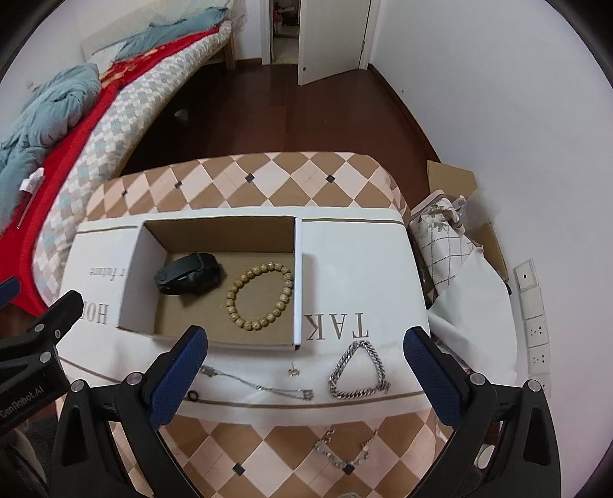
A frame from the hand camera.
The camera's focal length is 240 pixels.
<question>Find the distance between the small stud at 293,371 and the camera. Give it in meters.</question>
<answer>Approx. 0.233 metres</answer>
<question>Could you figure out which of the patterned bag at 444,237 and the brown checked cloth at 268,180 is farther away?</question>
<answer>The patterned bag</answer>
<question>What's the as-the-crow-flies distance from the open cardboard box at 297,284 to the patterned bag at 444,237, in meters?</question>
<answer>Approx. 0.587 metres</answer>
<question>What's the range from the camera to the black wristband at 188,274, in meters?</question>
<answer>Approx. 0.223 metres</answer>
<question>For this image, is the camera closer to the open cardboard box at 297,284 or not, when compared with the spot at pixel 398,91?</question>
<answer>Yes</answer>
